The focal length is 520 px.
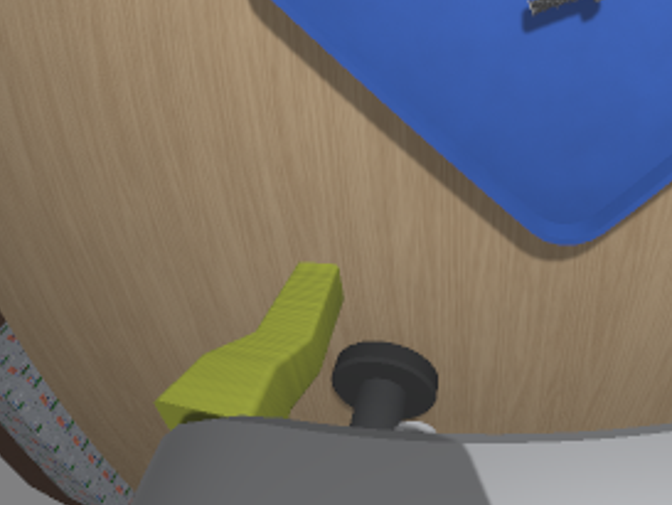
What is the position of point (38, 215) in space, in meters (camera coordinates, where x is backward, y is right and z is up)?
(-0.473, -0.301, 0.017)

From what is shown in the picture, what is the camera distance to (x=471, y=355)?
1.354 feet

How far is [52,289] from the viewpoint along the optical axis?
544 millimetres

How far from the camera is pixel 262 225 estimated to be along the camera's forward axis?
0.383m

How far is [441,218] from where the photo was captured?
0.335m

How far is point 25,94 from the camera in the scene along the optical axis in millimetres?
386

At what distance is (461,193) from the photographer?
1.049 feet

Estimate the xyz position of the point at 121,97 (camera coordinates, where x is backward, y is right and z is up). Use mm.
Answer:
(-353, -162, 101)

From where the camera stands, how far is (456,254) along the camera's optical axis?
351 millimetres

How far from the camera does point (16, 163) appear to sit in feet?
1.449

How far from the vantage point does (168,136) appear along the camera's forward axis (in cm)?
36.1
